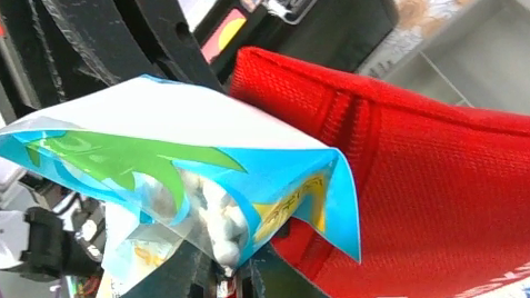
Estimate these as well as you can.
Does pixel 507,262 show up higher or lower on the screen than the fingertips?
lower
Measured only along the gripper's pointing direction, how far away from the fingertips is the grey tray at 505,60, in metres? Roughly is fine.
~0.26 metres
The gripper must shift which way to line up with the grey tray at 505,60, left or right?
right
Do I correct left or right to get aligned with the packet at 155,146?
left
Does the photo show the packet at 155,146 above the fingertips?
yes
